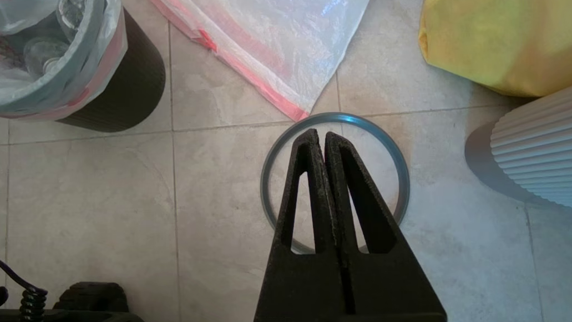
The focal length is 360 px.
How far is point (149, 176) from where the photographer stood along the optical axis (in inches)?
25.13

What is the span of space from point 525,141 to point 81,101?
0.57 meters

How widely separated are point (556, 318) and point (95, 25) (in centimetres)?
82.5

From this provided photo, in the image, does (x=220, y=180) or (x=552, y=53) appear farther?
(x=220, y=180)

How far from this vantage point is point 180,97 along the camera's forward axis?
0.65 meters

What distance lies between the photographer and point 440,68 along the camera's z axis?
2.040 feet

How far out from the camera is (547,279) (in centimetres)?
58.5

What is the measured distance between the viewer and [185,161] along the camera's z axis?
0.64 meters

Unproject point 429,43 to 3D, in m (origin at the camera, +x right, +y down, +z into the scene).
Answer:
(0.246, -0.201, 0.590)

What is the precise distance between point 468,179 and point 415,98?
17.1 cm

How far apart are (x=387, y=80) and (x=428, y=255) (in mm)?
316

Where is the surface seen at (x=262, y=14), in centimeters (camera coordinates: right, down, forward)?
(-4.2, -26.3, 62.7)

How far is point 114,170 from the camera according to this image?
0.64 m

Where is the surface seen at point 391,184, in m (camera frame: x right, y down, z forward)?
(0.186, 0.041, 0.614)

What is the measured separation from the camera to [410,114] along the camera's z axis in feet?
2.04

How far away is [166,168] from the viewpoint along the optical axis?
63.8cm

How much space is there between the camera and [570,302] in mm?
579

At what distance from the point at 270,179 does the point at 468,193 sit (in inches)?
13.73

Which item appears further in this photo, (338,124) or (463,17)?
(338,124)

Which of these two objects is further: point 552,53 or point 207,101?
point 207,101

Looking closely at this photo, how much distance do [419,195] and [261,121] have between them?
308mm

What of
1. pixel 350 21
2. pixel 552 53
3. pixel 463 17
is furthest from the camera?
pixel 350 21

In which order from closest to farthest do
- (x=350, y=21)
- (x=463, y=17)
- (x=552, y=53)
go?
(x=552, y=53), (x=463, y=17), (x=350, y=21)
